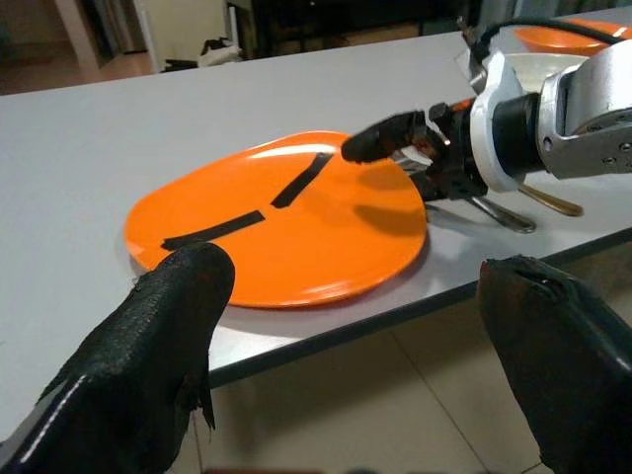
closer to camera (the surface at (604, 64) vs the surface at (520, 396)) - the surface at (520, 396)
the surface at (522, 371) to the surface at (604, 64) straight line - 18 cm
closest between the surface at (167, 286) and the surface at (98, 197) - the surface at (167, 286)
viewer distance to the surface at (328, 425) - 84 cm
